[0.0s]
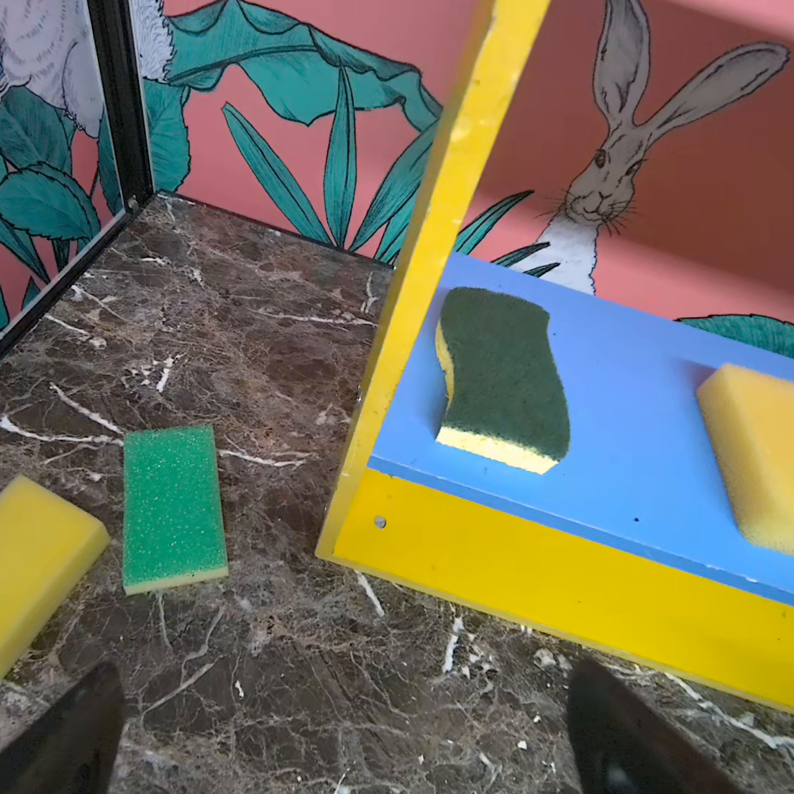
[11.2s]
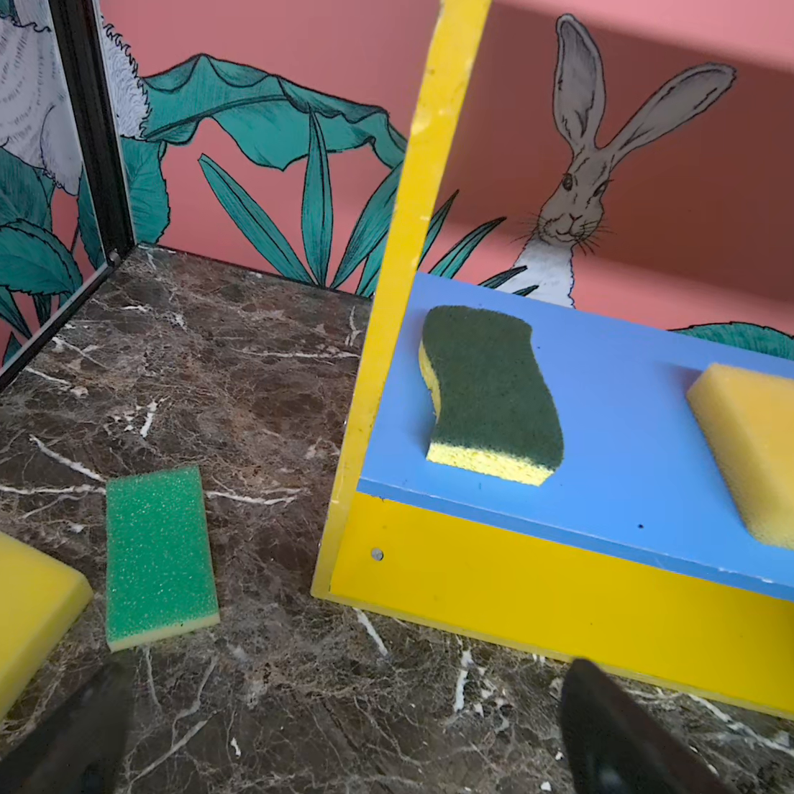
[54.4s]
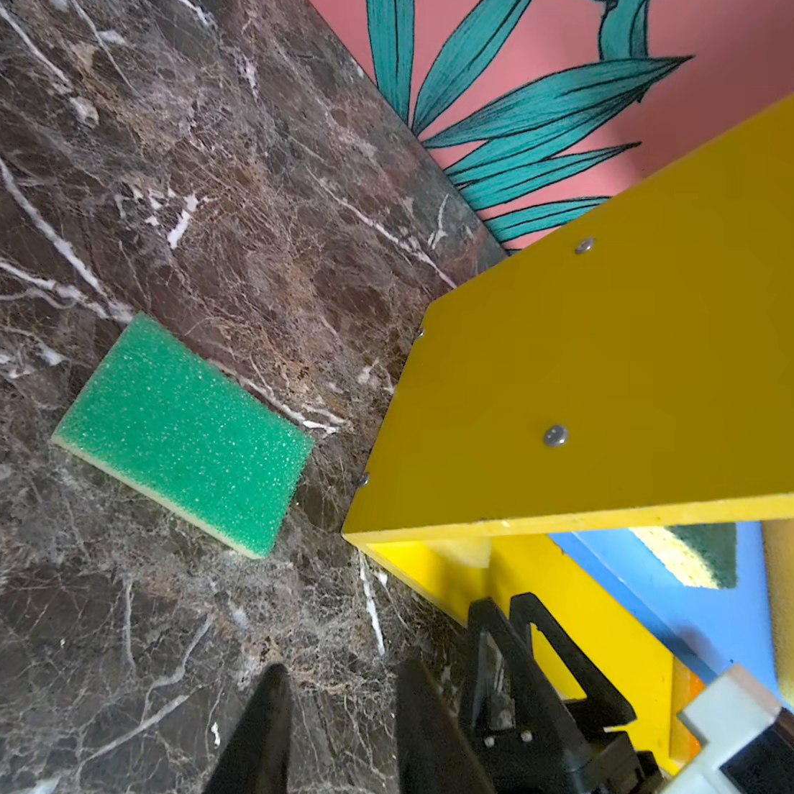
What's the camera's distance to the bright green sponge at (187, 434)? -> Approximately 0.239m.
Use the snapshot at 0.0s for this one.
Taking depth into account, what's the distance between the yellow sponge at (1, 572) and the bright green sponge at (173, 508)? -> Approximately 0.107m.
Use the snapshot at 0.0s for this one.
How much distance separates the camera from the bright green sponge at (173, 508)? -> Approximately 0.355m.
